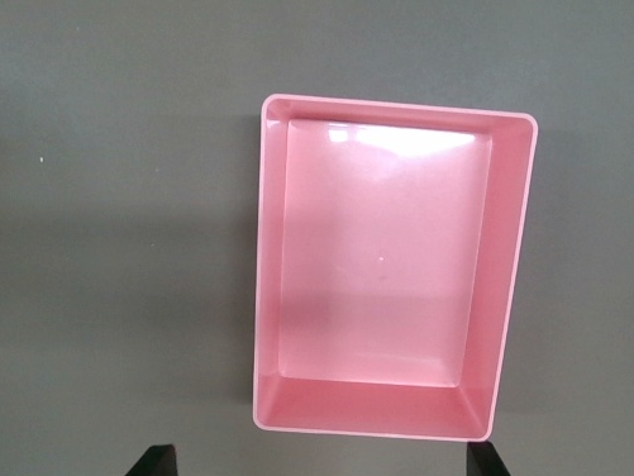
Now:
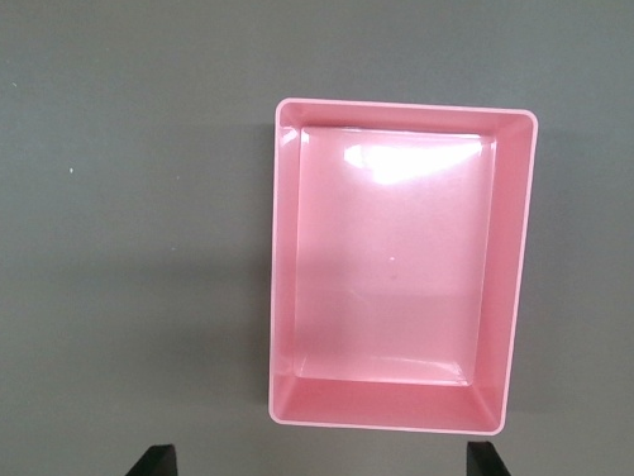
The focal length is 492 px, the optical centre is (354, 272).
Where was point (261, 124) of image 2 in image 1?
[245, 116]
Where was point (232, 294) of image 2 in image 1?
[214, 292]
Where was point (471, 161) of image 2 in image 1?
[465, 160]
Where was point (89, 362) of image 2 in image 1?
[65, 360]
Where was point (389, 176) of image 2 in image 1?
[379, 174]
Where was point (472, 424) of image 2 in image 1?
[458, 428]
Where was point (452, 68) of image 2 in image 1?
[448, 62]
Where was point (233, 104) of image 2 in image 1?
[216, 93]
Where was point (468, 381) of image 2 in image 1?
[456, 383]
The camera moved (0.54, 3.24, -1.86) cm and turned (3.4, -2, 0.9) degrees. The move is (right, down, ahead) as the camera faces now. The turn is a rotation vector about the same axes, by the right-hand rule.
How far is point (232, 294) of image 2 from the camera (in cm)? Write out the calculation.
Same point in image 1: (214, 292)
Lens distortion: small
Corrected for the turn = (214, 292) rotated by (-3.4, 2, -0.9) degrees = (232, 323)
Shift in y = 323 - 294 = 29 px
Pixels from centre = 323 - 272 = 51 px
Depth = (focal length * move down - pixels from centre * move ahead) / shift = (492 * 3.24 - 51 * (-1.86)) / 29 = (1594.08 - (-94.86)) / 29 = 1688.94 / 29 = 58.2 cm
